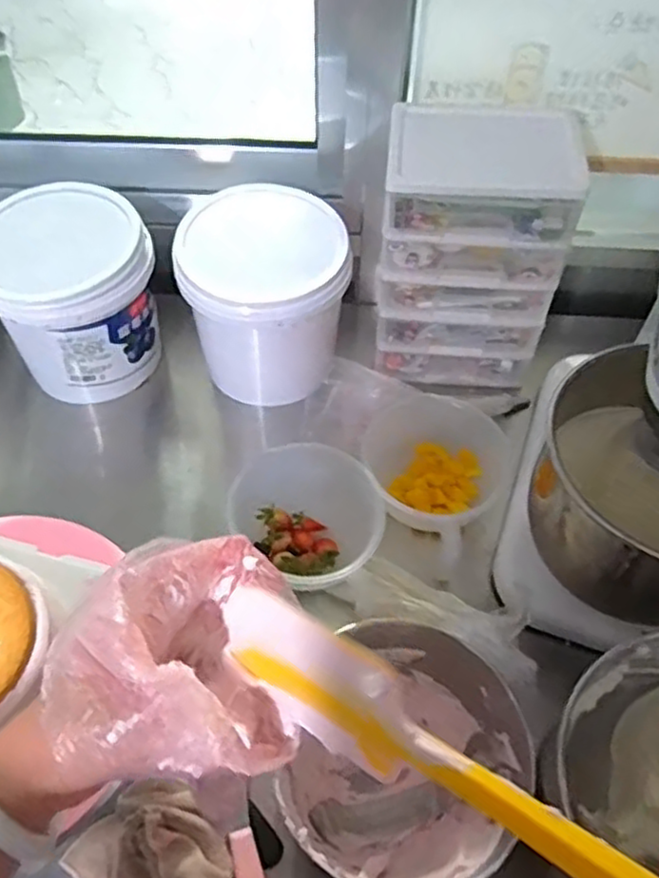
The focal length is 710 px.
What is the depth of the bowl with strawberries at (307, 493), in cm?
75.4
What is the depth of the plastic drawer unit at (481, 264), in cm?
84.2
